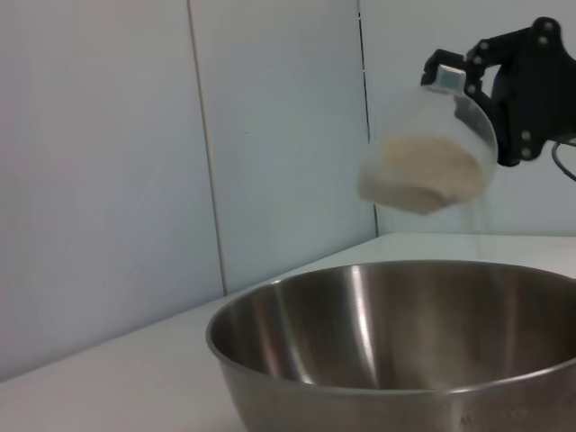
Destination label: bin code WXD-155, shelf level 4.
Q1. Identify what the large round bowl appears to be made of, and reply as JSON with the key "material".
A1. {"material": "metal"}

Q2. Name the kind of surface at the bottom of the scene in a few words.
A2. A plain white tabletop or counter

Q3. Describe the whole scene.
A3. A large, shiny bowl sits on a pale surface in front of light-coloured panels. Above it, a dark gripper holds a tilted, clear container with something pale beige inside. The container is slightly blurred and its open end points toward the left.

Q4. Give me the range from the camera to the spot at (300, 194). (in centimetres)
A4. 82.0 cm.

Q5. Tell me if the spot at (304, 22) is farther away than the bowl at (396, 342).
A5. Yes.

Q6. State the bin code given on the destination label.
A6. The bin code is WXD-155.

